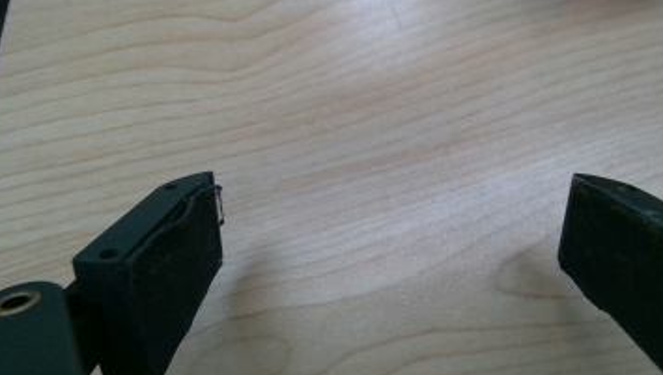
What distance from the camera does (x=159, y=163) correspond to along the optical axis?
128mm

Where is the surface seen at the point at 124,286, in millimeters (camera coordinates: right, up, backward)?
(-31, -15, -62)

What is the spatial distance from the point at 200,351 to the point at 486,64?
12.1cm

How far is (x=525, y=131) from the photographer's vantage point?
0.119 metres

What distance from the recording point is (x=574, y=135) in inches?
4.61

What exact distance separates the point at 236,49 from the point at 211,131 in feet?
0.117

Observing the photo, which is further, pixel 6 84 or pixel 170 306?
pixel 6 84

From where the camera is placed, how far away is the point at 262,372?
3.85 inches

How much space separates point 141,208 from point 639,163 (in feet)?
0.421

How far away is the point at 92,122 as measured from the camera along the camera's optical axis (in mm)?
139

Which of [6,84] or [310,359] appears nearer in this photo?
[310,359]

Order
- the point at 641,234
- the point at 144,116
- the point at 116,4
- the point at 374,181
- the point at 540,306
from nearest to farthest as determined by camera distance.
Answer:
the point at 641,234, the point at 540,306, the point at 374,181, the point at 144,116, the point at 116,4

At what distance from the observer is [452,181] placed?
0.376 feet

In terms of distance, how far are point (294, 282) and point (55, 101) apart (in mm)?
110

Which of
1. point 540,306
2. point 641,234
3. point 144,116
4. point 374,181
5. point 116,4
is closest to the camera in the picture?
point 641,234

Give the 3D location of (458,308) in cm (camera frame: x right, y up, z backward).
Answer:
(3.2, -3.0, -9.9)

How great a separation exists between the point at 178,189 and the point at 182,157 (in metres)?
0.045

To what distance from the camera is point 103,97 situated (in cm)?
14.3

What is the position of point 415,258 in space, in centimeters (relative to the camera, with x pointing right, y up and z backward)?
(2.2, -1.9, -10.6)

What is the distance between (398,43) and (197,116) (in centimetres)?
7.3

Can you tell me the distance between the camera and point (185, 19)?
15.8cm

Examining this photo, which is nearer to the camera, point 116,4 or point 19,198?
point 19,198

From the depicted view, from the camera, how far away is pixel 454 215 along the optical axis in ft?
0.361
